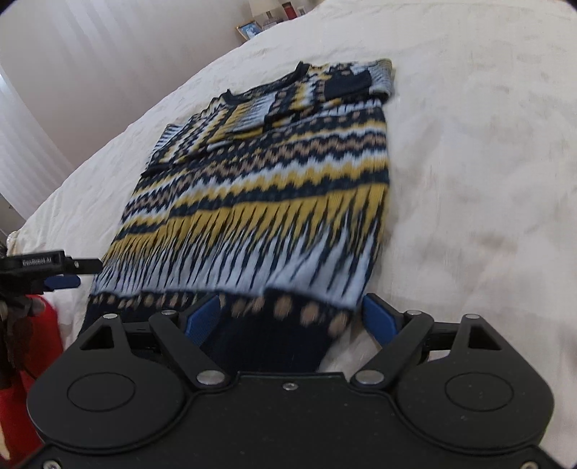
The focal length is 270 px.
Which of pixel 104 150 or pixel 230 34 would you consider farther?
pixel 230 34

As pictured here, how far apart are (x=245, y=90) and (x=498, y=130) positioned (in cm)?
45.5

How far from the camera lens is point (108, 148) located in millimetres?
693

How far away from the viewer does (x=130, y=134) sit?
682mm

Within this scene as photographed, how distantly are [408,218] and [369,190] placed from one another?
0.114 ft

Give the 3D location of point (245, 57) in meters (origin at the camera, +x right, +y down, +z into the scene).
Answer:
(-0.136, -0.556, 0.679)

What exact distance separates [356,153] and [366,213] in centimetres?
6.7

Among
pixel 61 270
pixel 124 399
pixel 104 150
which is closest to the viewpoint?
pixel 124 399

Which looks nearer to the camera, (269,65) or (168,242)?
(168,242)

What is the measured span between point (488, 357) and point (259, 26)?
1.881m

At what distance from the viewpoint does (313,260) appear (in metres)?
0.174

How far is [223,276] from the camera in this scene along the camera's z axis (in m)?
0.202

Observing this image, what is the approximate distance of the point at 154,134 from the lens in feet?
1.794

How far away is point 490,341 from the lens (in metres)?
0.066

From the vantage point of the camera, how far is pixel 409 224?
0.572 feet

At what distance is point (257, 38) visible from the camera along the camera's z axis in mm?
826

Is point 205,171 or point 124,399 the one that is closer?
point 124,399

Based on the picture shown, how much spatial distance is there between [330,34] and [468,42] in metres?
0.361

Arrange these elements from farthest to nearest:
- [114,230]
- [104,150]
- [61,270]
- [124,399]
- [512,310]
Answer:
[104,150] > [114,230] > [61,270] > [512,310] > [124,399]

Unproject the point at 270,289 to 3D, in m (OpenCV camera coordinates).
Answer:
(-0.013, 0.032, 0.175)

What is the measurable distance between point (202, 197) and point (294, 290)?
0.543ft

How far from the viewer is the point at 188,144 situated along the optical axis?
1.307 feet

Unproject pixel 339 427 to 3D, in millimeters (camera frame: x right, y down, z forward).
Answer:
(9, 36, 43)
